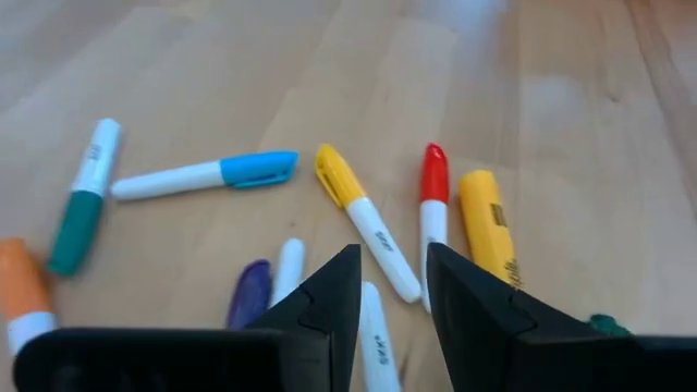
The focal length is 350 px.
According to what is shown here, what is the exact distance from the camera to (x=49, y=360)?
3.6 cm

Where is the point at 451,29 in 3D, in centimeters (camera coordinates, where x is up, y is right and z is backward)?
(13.1, 7.7, -27.0)

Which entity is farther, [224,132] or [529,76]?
[529,76]

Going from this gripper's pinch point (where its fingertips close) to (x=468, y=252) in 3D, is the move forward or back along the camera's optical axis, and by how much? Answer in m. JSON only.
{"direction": "forward", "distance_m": 0.054}

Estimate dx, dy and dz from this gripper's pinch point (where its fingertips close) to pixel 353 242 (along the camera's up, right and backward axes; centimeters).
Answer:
(-0.1, -0.9, -5.3)

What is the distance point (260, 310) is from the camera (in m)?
0.134

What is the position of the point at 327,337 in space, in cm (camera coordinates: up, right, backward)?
(-2.5, -0.5, -6.5)

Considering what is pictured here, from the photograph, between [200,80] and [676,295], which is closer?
[676,295]

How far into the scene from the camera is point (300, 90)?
0.218m

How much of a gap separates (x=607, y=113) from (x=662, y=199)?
0.222ft

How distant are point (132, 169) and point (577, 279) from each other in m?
0.221

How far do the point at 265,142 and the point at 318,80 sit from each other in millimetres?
61

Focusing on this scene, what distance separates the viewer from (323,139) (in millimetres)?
197

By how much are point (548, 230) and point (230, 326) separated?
0.153 meters

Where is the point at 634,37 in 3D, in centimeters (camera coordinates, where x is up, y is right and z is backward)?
(13.2, 23.0, -28.5)

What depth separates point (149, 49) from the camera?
23.1 cm

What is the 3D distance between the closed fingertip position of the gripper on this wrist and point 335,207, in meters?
0.067

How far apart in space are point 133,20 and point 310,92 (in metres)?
0.147

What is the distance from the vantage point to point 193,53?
0.231m

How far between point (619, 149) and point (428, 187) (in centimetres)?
13.2

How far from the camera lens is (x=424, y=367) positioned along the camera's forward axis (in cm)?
13.5

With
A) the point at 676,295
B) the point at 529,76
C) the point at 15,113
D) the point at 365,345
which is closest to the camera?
the point at 365,345

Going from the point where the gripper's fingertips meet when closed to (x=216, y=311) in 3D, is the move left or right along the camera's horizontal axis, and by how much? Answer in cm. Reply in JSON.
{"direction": "left", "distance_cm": 6.5}

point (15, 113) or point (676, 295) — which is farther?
point (15, 113)

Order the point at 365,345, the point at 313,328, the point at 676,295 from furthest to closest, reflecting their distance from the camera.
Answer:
1. the point at 676,295
2. the point at 365,345
3. the point at 313,328

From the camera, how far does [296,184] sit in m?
0.178

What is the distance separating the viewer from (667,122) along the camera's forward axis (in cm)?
22.7
